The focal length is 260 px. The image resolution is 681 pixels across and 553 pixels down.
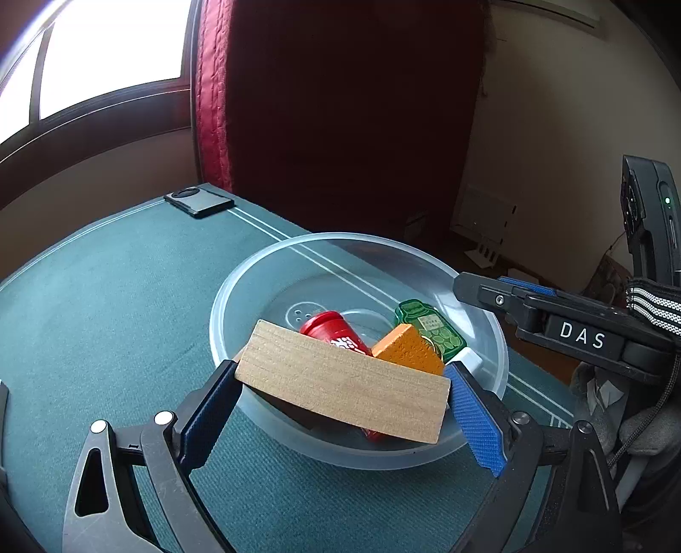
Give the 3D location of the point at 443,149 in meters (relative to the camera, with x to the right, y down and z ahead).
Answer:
(0.529, -0.717, 1.146)

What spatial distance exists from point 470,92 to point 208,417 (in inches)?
74.11

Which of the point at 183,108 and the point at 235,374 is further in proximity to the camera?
the point at 183,108

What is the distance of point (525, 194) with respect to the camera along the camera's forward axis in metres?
1.381

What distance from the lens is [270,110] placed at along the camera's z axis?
411 millimetres

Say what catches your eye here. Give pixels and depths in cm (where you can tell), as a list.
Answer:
- orange block (408, 348): 14.4 cm
- dark phone (198, 202): 37.7 cm
- clear plastic bowl (263, 272)
- red tube (330, 327): 17.0 cm
- flat wooden block (340, 382): 9.8 cm

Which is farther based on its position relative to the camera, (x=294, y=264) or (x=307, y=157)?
(x=307, y=157)

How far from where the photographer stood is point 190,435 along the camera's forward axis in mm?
62

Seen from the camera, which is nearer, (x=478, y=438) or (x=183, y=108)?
(x=478, y=438)

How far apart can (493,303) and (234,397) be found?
13.8cm

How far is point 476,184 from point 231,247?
1.841 metres

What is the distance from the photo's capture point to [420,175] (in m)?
1.048

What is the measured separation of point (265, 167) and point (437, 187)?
109.9 centimetres

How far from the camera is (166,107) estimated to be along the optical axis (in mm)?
420

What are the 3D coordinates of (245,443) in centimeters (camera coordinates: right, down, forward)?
(-5.7, 9.2, 12.9)

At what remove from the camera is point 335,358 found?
0.343 feet

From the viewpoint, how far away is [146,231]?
0.304 m

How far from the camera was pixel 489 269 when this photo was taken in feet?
5.259
